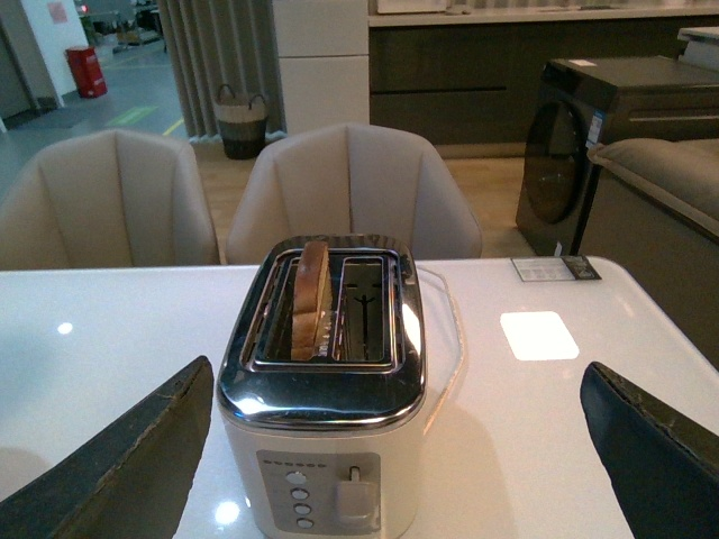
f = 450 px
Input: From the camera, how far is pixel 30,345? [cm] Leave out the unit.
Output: 62.8
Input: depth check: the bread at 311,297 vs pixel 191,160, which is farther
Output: pixel 191,160
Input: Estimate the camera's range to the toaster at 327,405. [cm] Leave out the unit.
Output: 29.0
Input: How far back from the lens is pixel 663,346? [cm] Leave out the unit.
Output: 60.9
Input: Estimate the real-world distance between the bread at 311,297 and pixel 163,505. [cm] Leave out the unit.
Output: 26.7
